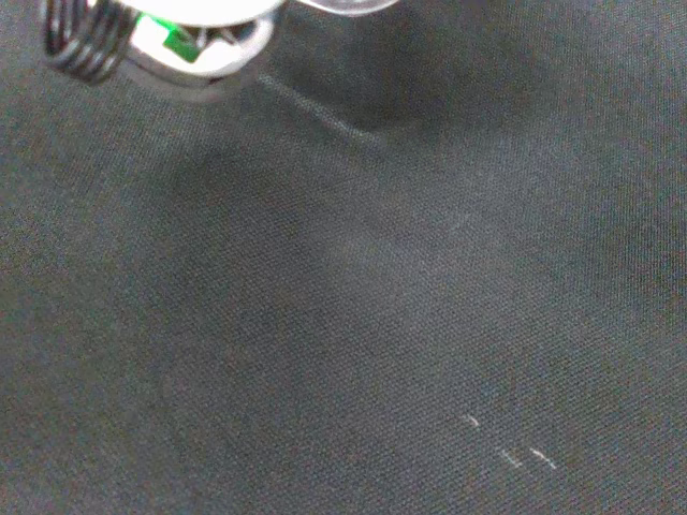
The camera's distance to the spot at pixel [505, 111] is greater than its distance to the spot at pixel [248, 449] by 0.04 meters.
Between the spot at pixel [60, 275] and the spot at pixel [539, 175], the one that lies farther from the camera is the spot at pixel [539, 175].
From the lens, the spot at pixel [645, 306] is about 0.14 meters away.
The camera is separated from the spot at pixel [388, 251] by 0.14 meters.
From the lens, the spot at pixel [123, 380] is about 0.12 meters away.
